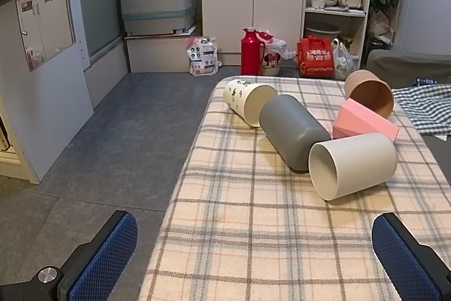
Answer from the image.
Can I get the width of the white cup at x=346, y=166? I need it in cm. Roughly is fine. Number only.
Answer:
7
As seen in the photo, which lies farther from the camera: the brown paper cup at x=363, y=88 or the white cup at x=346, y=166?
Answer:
brown paper cup
